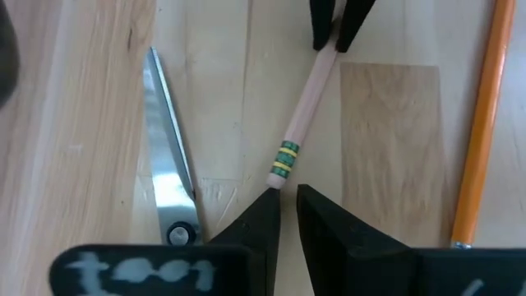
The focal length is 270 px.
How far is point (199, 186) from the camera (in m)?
0.11
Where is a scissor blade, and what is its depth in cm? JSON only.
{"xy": [170, 172], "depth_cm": 11.0}
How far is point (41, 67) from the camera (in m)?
0.12
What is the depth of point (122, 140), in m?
0.12
